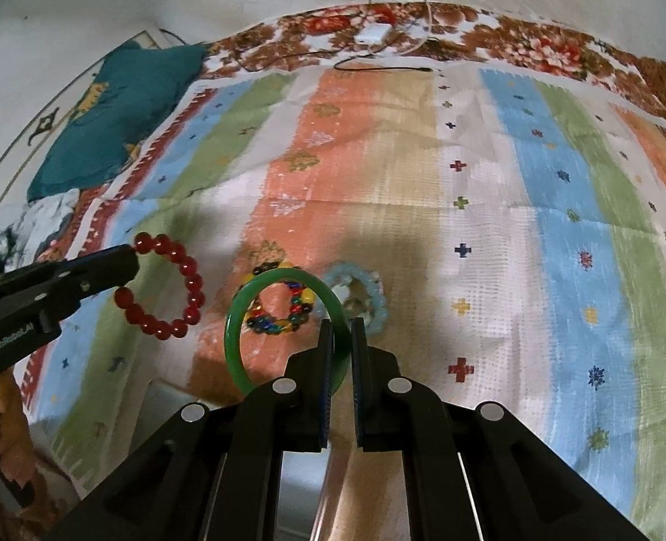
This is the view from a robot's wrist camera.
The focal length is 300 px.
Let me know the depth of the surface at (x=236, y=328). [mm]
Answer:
132 millimetres
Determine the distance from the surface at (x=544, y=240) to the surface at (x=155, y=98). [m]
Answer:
0.844 metres
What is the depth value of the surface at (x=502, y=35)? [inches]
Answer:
18.8 inches
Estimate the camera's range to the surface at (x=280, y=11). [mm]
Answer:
683 millimetres
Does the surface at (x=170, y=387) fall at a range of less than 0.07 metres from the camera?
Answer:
no
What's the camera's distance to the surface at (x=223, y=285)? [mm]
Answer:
290 millimetres
